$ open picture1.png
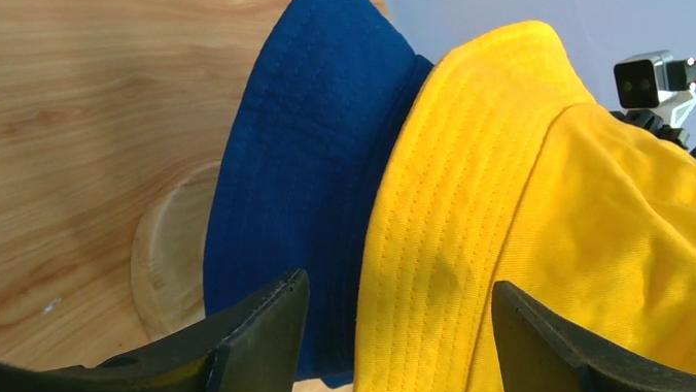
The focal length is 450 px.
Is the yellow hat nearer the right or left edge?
Right.

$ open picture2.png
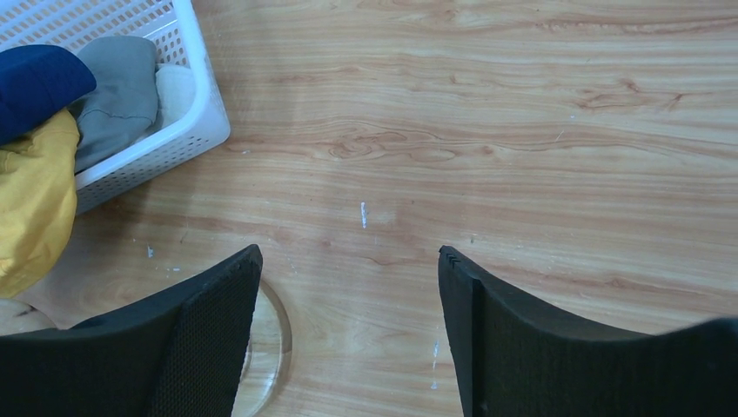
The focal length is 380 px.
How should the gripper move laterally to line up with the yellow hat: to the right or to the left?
Left.

